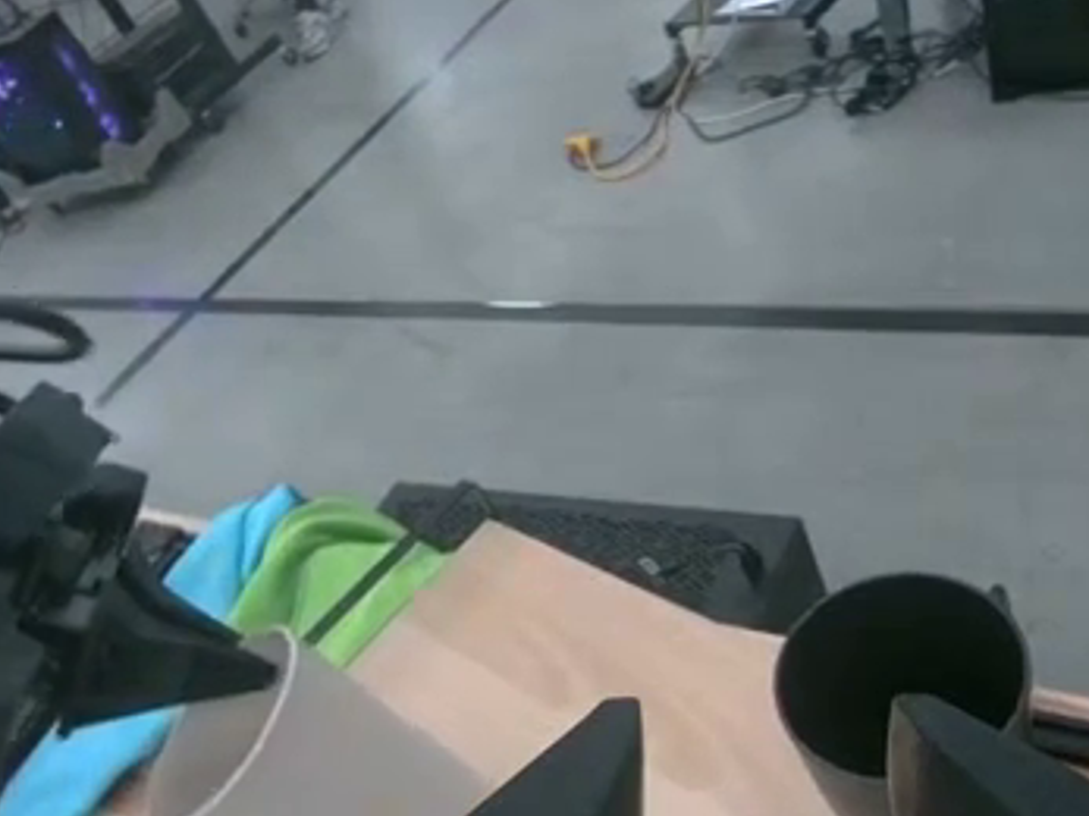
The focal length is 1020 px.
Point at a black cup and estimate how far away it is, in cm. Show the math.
Location: (905, 632)
Edges: (778, 711), (1019, 627)
Size in pixels = sqrt((1019 - 778)^2 + (711 - 627)^2) = 255 px
Actual size ≈ 7.8 cm
Distance from the camera = focal length * actual size / size in pixels = 1020 * 7.8 / 255 = 31.2 cm
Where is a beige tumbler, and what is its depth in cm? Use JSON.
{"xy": [299, 783], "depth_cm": 38.2}
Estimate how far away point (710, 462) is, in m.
2.122
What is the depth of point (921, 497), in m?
1.870
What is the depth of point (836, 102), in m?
2.951
